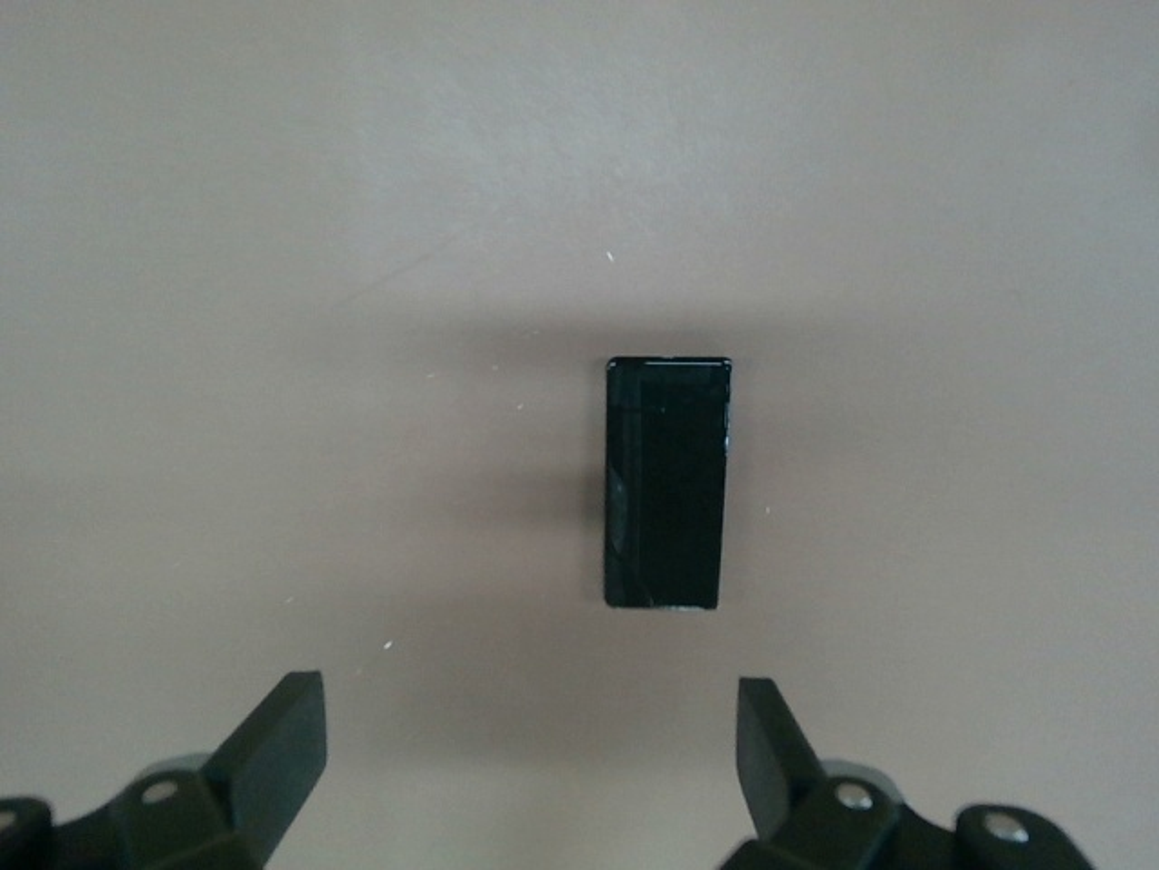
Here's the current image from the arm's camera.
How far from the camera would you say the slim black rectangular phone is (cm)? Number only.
40.1
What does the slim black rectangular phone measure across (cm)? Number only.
6.8
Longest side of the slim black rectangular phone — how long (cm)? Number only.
15.5
